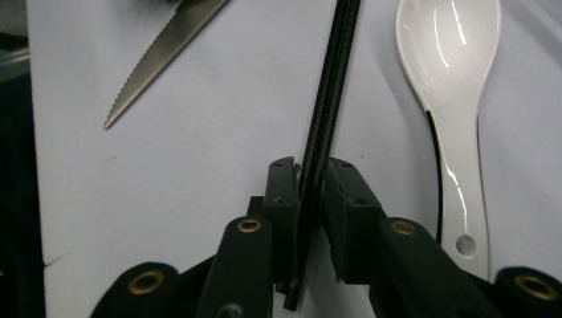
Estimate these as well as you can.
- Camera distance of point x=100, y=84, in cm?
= 14.0
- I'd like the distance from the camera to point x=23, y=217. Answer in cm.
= 17.6
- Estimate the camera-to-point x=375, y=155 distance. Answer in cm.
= 11.7
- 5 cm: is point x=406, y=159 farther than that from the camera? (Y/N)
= Y
